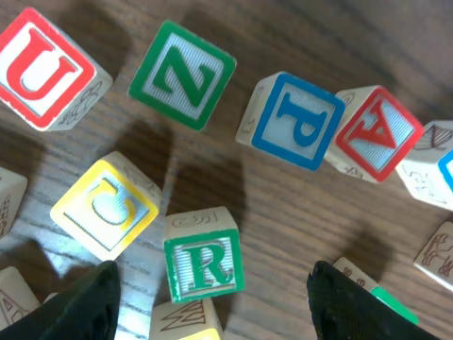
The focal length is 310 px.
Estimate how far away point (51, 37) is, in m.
0.102
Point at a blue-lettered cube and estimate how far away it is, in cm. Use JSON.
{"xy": [294, 111], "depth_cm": 11.5}
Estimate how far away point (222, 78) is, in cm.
11.0
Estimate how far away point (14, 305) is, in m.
0.130
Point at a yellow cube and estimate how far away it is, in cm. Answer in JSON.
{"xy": [106, 211], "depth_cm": 11.3}
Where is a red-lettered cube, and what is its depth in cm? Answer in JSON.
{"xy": [380, 130], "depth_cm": 12.1}
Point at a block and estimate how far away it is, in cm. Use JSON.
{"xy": [36, 70], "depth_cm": 10.3}
